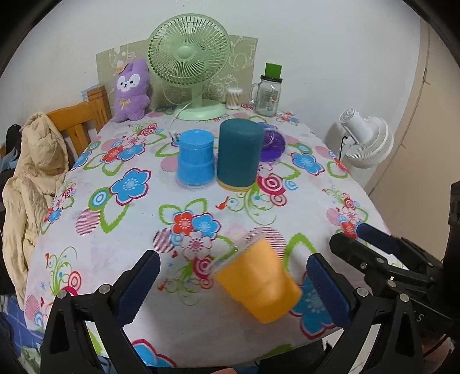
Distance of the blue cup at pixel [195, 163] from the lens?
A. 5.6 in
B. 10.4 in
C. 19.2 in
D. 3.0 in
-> B. 10.4 in
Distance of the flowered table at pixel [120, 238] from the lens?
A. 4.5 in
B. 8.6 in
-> B. 8.6 in
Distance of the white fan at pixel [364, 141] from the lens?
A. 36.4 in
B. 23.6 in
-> B. 23.6 in
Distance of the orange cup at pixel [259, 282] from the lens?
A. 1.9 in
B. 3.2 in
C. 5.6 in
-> C. 5.6 in
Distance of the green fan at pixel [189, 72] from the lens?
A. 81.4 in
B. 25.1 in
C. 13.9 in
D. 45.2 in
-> C. 13.9 in
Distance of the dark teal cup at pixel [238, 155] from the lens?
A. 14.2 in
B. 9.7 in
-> B. 9.7 in
